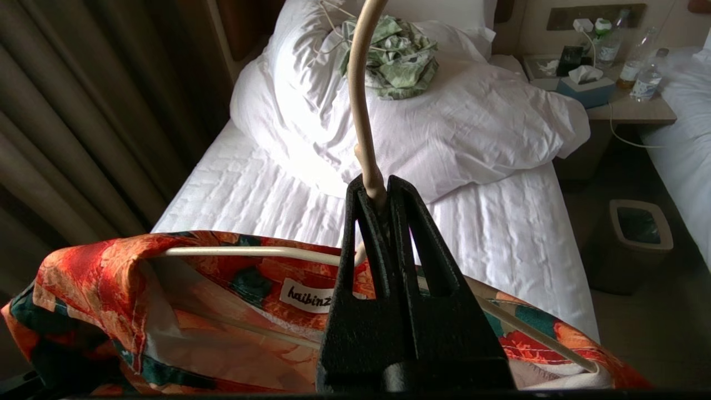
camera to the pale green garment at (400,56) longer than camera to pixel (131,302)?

yep

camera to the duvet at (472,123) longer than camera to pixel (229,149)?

nope

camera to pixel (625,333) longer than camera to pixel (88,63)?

nope

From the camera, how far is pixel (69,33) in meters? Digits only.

1.42

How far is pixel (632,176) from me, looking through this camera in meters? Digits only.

1.53

